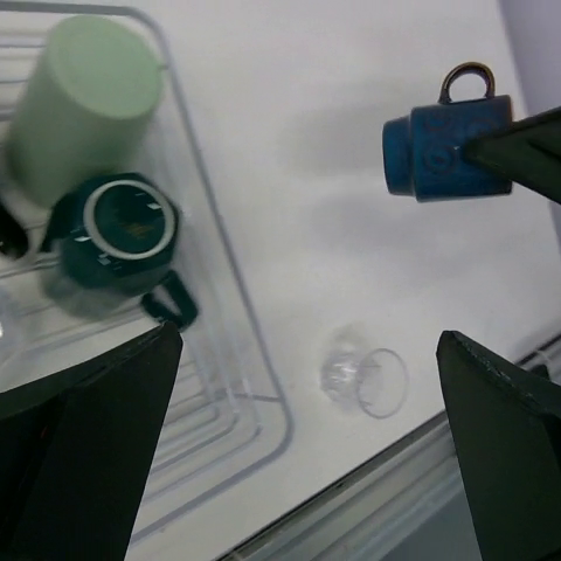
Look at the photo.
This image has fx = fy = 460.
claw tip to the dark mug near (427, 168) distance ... 18.0 cm
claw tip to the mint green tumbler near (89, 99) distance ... 18.9 cm
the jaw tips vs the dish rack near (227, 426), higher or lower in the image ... higher
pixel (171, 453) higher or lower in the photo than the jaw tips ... lower
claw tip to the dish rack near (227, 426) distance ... 29.5 cm
